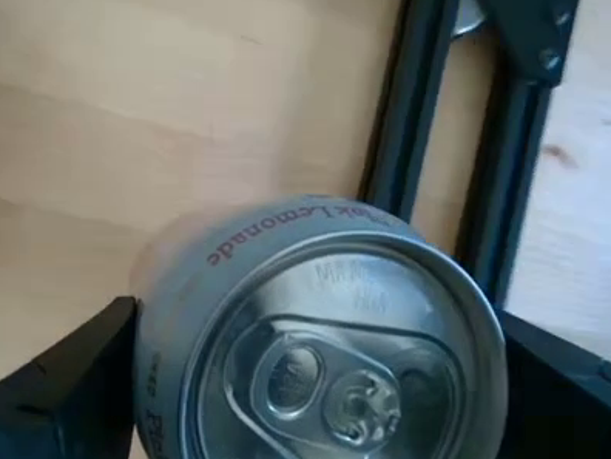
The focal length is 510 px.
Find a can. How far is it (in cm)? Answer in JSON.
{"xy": [320, 367], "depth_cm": 8.3}
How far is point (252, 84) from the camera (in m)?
0.23
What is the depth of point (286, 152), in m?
0.23
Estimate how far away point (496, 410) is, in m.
0.09
